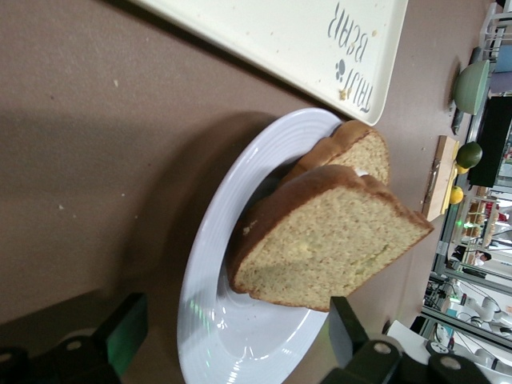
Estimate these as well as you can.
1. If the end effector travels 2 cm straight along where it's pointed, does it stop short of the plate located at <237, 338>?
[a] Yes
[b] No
a
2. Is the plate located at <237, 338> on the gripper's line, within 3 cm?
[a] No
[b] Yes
a
